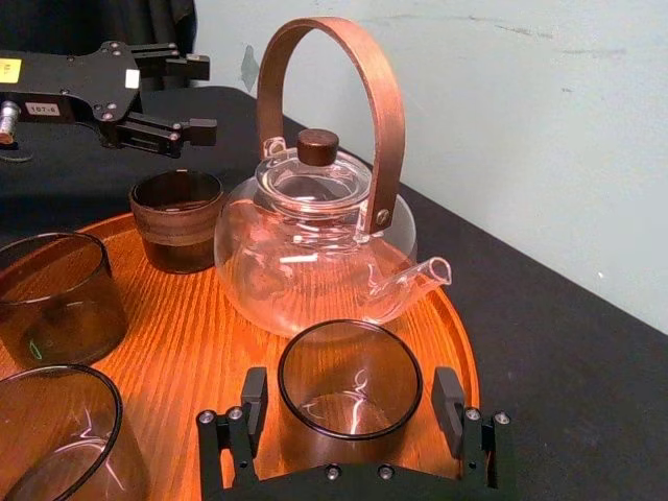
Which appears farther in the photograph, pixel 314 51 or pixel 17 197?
pixel 314 51

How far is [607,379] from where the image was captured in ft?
0.895

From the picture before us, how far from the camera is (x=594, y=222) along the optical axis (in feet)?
1.110

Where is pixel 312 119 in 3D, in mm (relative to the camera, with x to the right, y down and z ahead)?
(-36, -210, 627)

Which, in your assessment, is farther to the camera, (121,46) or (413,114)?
(413,114)

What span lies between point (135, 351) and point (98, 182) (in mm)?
273

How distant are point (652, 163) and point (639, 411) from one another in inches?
6.83

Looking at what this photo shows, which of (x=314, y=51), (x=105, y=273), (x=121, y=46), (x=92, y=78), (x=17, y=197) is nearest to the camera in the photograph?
(x=105, y=273)

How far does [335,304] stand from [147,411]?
0.124 metres

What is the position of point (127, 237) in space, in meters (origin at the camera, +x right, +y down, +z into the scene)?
(-0.189, -0.018, 0.370)

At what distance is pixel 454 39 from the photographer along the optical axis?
39.2 centimetres

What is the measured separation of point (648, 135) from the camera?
0.952ft

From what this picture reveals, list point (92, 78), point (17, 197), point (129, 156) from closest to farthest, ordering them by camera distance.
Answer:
point (92, 78) → point (17, 197) → point (129, 156)

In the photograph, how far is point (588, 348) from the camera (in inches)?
11.60

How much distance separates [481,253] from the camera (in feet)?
1.265

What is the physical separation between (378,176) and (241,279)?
11.1 centimetres

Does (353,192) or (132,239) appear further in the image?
(132,239)

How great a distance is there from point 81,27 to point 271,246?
2.943 ft

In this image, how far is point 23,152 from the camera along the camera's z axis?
0.505m

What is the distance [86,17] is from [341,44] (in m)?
0.907

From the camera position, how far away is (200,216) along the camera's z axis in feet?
1.000

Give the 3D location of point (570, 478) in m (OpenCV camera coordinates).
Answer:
(0.125, 0.118, 0.217)

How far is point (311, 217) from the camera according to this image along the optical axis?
24.8 centimetres
